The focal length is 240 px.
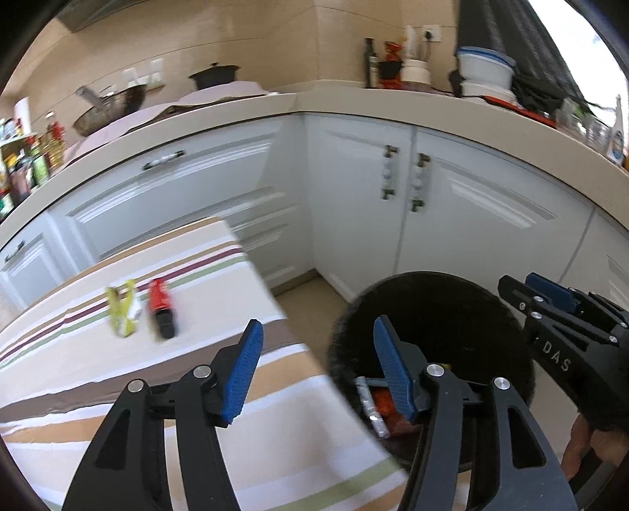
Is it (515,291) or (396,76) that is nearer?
(515,291)

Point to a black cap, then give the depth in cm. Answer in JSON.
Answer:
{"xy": [161, 315], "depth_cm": 17.9}

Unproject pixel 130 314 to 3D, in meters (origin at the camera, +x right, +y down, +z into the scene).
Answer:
(-0.189, 0.051, 0.185)

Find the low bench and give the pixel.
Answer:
(129,377)

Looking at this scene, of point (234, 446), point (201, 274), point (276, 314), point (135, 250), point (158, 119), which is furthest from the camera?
point (158, 119)

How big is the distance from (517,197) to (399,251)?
1.023ft

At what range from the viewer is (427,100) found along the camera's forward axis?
28.6cm

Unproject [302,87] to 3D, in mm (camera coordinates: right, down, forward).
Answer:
(-55, -648, 707)

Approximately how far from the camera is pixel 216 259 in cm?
26.8

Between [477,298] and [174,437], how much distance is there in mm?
389

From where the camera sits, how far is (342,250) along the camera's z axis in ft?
2.486

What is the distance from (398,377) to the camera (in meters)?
0.080

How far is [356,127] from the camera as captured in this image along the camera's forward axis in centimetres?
47.9

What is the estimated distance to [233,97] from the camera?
507 millimetres

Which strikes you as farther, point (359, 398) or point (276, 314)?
point (359, 398)

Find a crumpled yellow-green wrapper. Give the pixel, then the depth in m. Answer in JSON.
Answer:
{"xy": [124, 313], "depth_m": 0.180}

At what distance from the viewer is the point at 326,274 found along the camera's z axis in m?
0.941

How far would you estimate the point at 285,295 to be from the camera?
1004 mm

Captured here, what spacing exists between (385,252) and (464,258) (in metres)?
0.224

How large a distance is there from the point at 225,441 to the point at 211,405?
0.299ft
